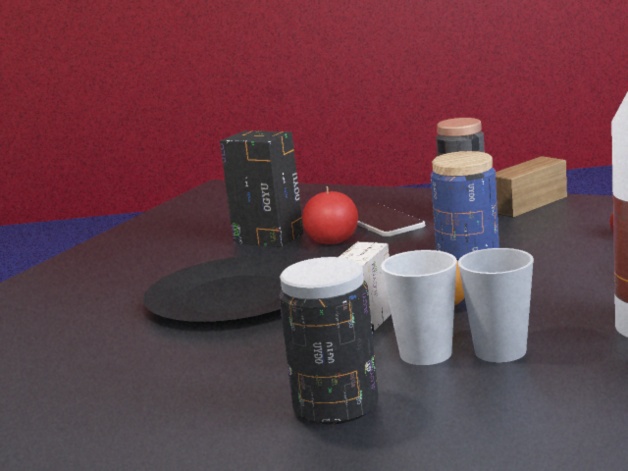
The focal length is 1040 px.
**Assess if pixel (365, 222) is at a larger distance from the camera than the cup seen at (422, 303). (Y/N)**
Y.

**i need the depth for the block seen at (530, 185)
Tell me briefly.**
About 5.2 feet.

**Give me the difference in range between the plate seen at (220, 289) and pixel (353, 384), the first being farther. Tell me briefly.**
by 1.3 feet

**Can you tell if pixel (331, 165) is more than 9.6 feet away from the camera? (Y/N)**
Y.

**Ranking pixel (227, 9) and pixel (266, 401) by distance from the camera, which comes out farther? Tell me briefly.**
Probably pixel (227, 9).

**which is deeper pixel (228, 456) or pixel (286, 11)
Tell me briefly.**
Pixel (286, 11).

